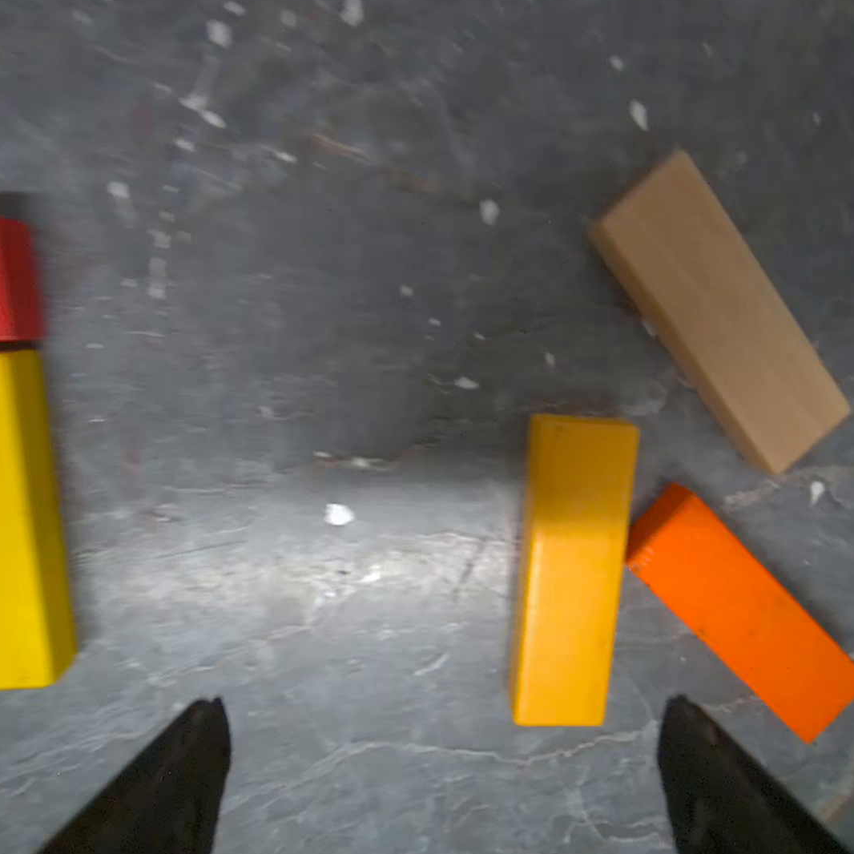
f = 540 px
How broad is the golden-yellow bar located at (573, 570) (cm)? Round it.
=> 3
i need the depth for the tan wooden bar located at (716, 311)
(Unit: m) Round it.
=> 0.15
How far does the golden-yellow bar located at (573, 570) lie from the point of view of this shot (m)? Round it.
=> 0.16
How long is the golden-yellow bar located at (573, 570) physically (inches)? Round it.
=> 4
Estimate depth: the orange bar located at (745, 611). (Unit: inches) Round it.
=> 7
